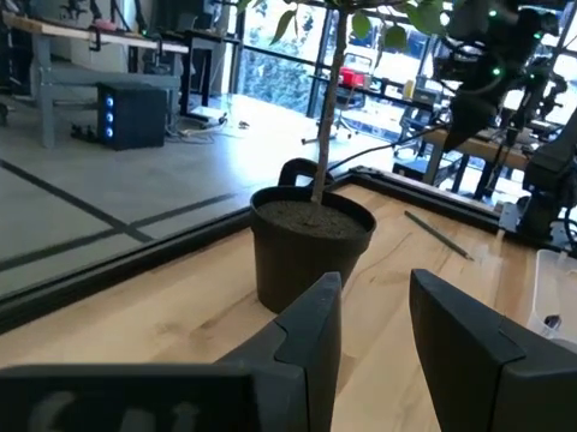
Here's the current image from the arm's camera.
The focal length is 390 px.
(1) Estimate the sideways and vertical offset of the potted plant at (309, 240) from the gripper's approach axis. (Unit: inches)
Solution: left by 1.4, down by 2.7
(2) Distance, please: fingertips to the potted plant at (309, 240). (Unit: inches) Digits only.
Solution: 8.4
